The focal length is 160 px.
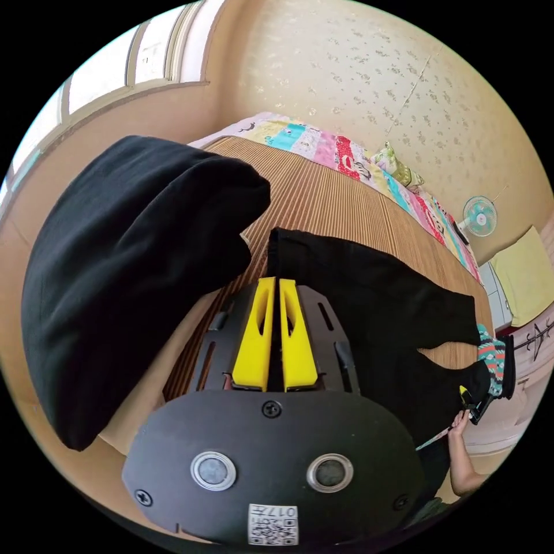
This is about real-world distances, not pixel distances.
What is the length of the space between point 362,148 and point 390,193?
699 millimetres

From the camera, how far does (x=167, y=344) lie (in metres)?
0.16

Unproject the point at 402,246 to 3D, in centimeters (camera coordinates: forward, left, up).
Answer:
(53.4, -48.8, 14.2)

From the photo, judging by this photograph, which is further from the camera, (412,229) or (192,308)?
(412,229)

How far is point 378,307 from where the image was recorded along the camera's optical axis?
35.1cm

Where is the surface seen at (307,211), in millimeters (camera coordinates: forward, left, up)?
(479, -83, 222)

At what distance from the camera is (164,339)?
15.7 cm

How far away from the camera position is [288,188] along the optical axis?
20.14 inches

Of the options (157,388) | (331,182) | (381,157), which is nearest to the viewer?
(157,388)

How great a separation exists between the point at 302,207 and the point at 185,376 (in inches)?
21.00

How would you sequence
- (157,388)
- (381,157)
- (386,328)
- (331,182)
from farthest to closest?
(381,157) → (331,182) → (386,328) → (157,388)

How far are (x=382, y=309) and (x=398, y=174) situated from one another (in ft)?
4.35

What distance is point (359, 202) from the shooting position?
580mm

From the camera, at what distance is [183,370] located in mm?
231

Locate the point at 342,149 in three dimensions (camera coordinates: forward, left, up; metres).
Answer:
(0.891, -0.446, 0.957)

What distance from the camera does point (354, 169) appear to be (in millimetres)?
760

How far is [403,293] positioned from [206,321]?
1.639 ft

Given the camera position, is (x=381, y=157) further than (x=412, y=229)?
Yes

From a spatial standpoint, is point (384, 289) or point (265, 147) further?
point (265, 147)

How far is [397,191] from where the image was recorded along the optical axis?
2.748 feet

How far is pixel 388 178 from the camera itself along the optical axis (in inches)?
35.31

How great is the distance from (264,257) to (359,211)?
442 mm

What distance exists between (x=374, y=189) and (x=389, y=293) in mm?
634
